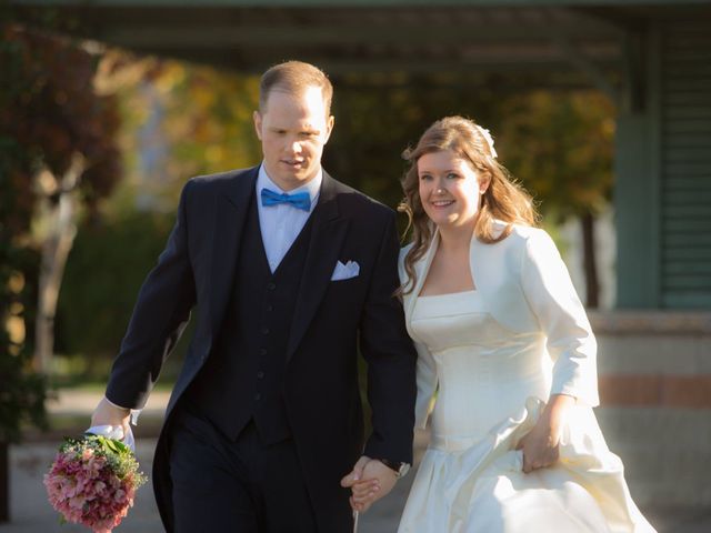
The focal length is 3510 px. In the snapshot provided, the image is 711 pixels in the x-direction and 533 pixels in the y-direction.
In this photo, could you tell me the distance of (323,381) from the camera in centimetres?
1084

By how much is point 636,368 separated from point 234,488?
42.3ft

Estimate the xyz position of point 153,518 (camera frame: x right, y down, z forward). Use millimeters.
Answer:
(-1262, 1574, 21953)

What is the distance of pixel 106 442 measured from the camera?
10.7 meters

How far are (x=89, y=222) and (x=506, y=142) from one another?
14.7 metres

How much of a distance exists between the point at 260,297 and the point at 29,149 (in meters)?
12.1

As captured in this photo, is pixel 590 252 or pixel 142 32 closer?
pixel 142 32

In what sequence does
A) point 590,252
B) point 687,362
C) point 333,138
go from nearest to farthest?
point 687,362, point 333,138, point 590,252

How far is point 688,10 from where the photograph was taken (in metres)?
24.2

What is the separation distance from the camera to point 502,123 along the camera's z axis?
38.8 metres

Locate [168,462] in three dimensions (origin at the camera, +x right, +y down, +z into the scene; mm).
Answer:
(-592, 620, 11094)

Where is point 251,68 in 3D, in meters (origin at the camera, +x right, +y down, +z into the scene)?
(-0.96, -1.84, 32.50)

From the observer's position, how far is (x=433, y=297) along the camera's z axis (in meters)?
11.0

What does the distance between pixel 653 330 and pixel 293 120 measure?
42.0ft

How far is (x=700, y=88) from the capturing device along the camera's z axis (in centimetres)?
2469

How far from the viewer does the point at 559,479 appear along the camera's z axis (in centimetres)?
1056

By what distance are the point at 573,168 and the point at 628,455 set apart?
58.1ft

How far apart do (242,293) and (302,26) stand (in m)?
17.1

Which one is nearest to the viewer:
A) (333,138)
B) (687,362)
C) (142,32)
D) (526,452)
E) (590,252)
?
(526,452)

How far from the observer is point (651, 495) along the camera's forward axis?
913 inches

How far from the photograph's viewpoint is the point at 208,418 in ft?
35.5

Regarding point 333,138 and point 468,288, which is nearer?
point 468,288

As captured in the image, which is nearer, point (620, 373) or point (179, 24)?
point (620, 373)
